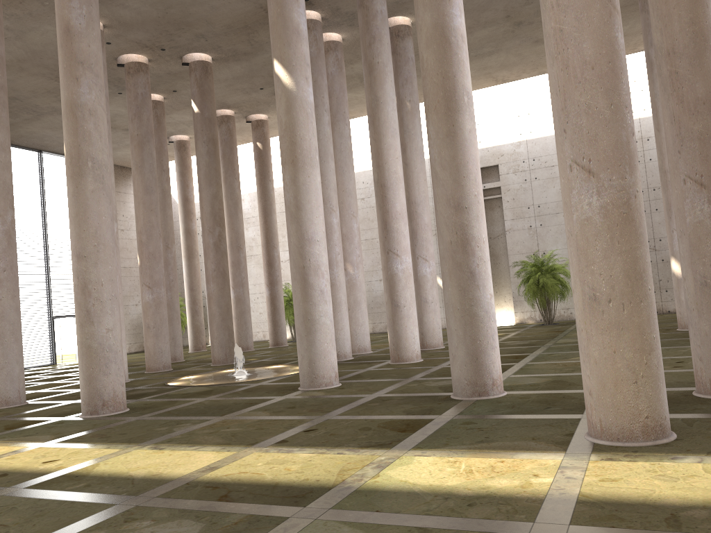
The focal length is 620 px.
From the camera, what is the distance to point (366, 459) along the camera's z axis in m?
6.47

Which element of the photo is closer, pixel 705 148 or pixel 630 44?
pixel 705 148

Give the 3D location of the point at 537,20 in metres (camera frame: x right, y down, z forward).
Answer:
(6.11, -8.25, 20.65)

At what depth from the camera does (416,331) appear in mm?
15826

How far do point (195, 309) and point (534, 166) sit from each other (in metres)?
17.1

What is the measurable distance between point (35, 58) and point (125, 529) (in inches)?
767

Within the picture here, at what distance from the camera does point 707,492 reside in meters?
4.60

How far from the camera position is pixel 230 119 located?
26.9 meters

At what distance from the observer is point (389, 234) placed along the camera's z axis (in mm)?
15814

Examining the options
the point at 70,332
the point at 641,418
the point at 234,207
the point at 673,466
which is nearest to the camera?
the point at 673,466

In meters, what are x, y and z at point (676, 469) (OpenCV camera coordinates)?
(2.72, 1.72, 5.21)

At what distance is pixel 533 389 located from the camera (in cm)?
988

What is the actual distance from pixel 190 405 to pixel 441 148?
6.63 meters

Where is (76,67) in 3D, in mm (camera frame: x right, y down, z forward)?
(-5309, -3779, 11698)

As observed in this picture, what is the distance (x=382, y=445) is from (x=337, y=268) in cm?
1135

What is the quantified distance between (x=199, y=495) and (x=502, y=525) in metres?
2.88

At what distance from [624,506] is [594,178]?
3.23 meters

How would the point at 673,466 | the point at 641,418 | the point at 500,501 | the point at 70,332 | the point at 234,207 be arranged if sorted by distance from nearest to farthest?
the point at 500,501 < the point at 673,466 < the point at 641,418 < the point at 234,207 < the point at 70,332

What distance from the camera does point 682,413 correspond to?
23.8 feet

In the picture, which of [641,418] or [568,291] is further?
[568,291]

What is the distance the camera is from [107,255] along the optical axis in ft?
38.3

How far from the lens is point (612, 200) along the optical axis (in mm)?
6202
